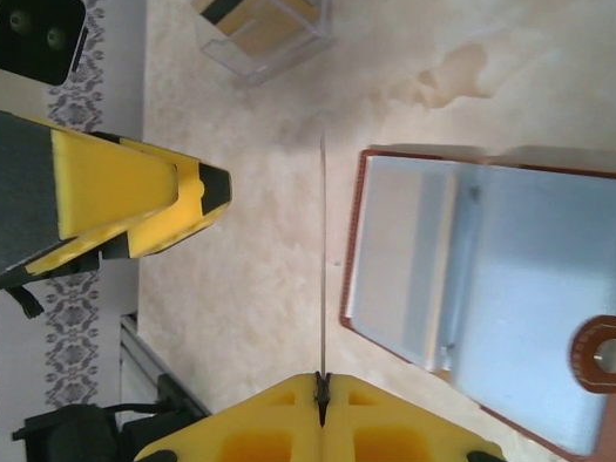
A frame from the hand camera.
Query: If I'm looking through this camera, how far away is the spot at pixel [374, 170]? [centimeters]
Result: ~24.2 centimeters
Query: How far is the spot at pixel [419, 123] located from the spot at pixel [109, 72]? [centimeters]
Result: ~59.9 centimeters
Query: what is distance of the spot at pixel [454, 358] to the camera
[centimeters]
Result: ~20.0 centimeters
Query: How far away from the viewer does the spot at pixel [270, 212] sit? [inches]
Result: ~13.8 inches
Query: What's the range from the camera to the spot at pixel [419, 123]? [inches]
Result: ~9.0 inches
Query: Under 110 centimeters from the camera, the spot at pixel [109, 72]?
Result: yes
